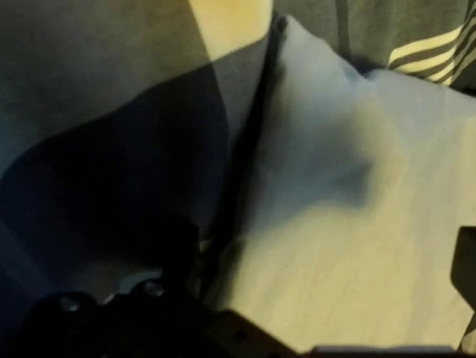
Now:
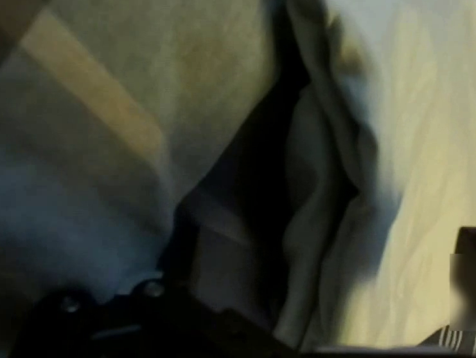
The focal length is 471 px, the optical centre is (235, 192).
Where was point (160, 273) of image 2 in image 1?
on the gripper
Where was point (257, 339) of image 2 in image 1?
on the gripper
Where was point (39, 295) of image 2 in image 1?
on the gripper
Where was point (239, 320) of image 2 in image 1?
on the gripper
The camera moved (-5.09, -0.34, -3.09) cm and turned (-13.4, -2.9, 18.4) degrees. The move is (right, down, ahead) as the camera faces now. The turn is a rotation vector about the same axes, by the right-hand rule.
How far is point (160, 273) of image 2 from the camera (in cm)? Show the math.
In image 1: it moves with the camera, so can't triangulate
Depth ≈ 13.7 cm
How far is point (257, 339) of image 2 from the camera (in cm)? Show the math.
In image 1: it moves with the camera, so can't triangulate
Depth ≈ 8.9 cm
